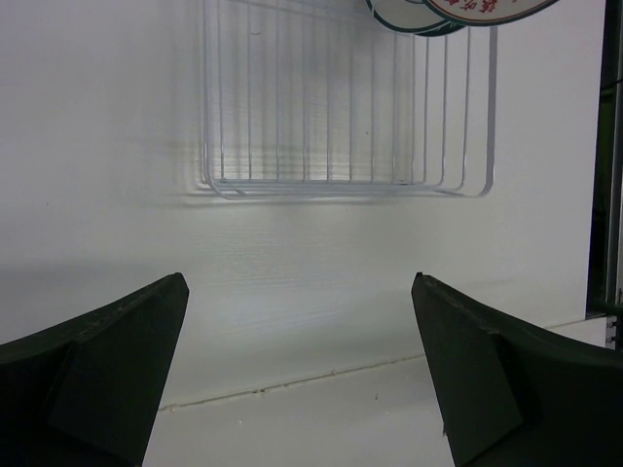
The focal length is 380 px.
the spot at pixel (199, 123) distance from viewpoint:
394 millimetres.
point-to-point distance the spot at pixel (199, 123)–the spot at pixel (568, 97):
610 millimetres.
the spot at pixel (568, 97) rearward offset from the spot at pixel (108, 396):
546 millimetres.
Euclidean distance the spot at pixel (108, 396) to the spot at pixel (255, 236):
338 millimetres.
